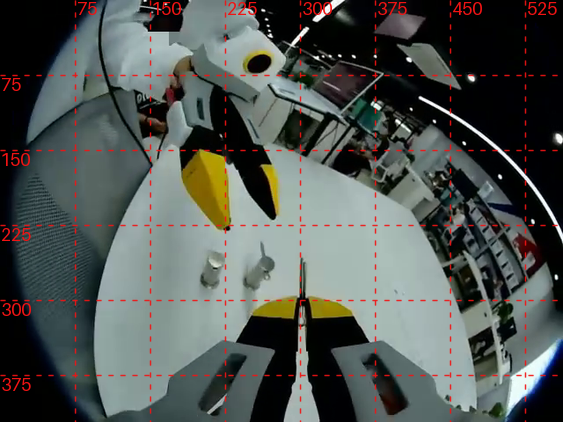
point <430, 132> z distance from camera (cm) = 419.4
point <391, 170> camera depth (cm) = 305.1
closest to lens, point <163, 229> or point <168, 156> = point <163, 229>
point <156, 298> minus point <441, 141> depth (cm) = -387.8
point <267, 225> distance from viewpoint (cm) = 33.7
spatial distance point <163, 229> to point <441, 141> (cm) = 647.8
